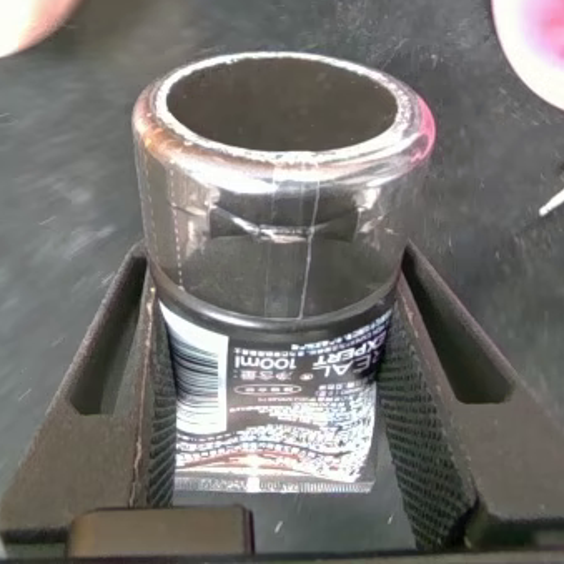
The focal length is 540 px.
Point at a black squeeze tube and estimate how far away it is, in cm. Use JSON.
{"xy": [285, 137], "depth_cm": 8.9}
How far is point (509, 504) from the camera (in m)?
0.06
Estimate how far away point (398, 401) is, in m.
0.09
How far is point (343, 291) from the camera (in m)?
0.09
